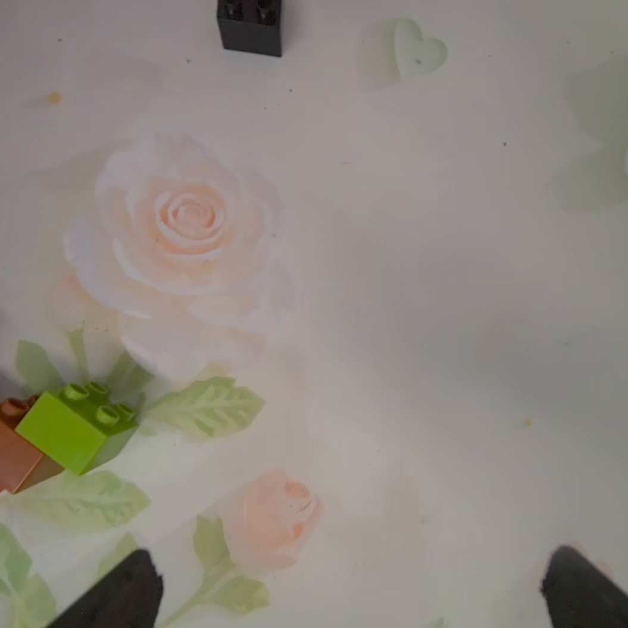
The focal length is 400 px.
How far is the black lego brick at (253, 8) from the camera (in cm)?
19.7
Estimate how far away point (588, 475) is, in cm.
23.3
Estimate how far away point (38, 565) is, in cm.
19.1
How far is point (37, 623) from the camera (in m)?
0.189
